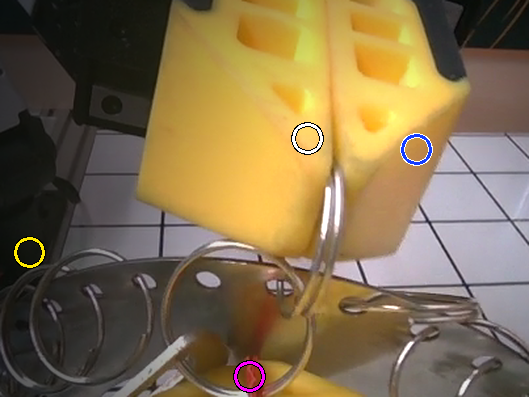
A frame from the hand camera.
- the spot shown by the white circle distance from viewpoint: 0.065 meters.
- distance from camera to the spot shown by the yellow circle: 0.466 meters.
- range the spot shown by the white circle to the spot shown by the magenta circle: 0.040 meters.
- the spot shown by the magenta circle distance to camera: 0.082 meters.
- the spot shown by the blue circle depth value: 0.076 meters.
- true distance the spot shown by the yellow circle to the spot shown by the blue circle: 0.461 meters.
